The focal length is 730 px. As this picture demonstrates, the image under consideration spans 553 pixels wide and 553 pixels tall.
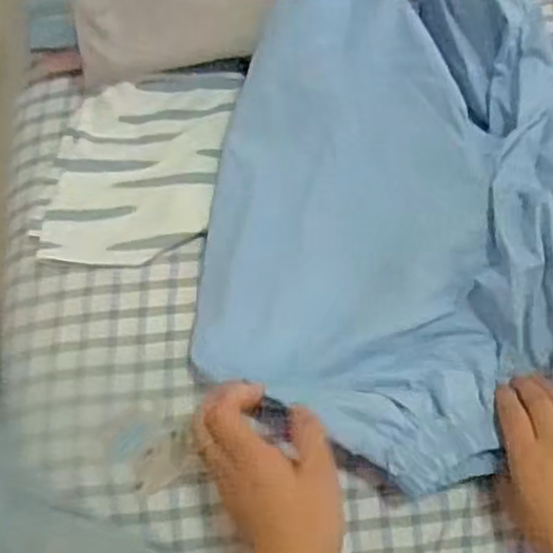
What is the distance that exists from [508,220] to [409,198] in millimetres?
67

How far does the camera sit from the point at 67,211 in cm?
51.7

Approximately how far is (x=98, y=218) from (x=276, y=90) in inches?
6.06

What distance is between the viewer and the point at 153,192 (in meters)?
0.53

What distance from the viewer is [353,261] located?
493 mm

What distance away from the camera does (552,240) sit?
0.47 m

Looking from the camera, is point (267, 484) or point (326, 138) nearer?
point (267, 484)

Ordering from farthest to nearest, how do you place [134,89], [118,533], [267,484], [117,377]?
1. [134,89]
2. [117,377]
3. [118,533]
4. [267,484]

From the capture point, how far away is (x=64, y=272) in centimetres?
50.8

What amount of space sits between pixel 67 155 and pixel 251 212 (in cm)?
14.7

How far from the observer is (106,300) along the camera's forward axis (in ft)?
1.61

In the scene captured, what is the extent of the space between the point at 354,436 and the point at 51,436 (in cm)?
19.4

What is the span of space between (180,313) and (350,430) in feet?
0.45

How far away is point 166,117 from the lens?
54.5 centimetres

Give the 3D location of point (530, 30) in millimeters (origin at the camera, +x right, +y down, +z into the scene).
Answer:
(183, -178, 530)

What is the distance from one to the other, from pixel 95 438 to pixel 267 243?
16.7cm

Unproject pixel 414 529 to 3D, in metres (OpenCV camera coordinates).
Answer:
(0.084, 0.155, 0.451)

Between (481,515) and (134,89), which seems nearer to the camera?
(481,515)

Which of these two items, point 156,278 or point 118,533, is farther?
point 156,278

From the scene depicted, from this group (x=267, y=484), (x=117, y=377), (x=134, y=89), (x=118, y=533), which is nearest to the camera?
(x=267, y=484)

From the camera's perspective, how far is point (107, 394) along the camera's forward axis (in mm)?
476

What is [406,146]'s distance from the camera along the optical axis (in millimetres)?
518

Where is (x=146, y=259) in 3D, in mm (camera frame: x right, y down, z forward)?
(-90, -12, 511)
